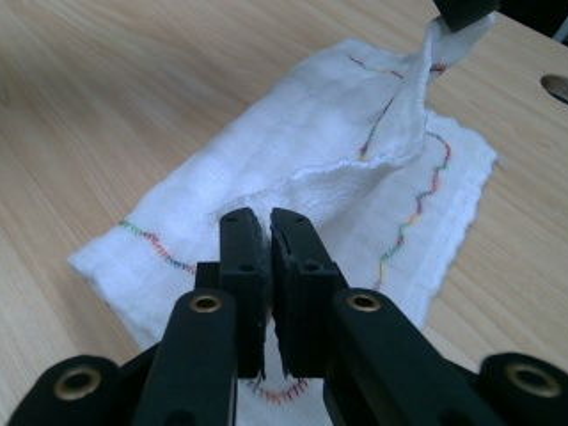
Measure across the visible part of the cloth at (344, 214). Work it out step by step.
Physical size ≈ 15.9 cm
Edges: (252, 105), (425, 310)
Size in the image = √((425 - 252)² + (310 - 105)²) = 268 px
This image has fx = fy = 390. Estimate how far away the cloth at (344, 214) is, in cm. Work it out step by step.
Distance = focal length · physical size / size in the image = 390 · 15.9 / 268 = 23.1 cm
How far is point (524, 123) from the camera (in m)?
0.30
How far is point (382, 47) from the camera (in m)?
0.34
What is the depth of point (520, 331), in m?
0.20
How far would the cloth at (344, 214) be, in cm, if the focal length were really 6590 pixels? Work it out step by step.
Distance = focal length · physical size / size in the image = 6590 · 15.9 / 268 = 391.0 cm
